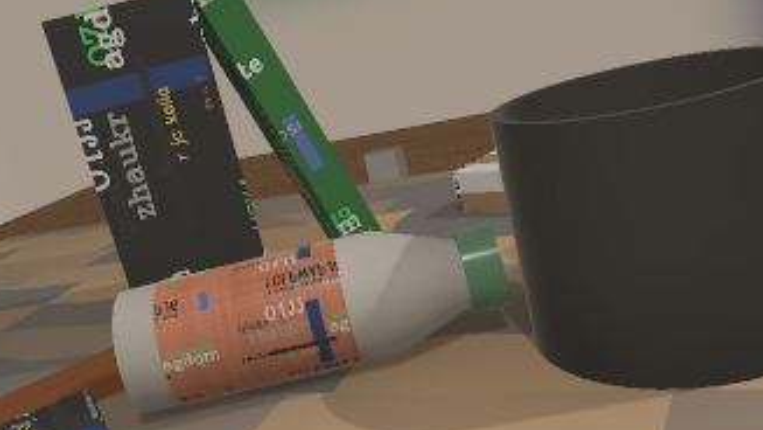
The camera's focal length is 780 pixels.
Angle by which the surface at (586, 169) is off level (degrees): 90
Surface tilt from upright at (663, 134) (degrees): 0
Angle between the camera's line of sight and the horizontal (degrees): 14
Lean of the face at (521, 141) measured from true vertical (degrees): 0
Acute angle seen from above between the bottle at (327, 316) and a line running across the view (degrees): 4
